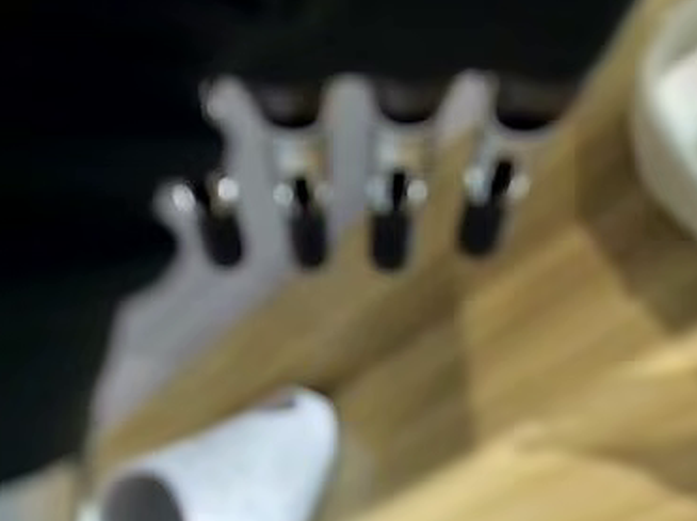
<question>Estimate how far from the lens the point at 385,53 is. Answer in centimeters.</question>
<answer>8.5</answer>
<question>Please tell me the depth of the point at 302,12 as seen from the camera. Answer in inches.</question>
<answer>2.8</answer>
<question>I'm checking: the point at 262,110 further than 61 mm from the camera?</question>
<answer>Yes.</answer>
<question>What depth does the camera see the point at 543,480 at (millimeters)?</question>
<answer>188</answer>
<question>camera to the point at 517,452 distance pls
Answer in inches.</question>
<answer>8.1</answer>
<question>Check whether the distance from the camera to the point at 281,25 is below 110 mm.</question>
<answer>Yes.</answer>
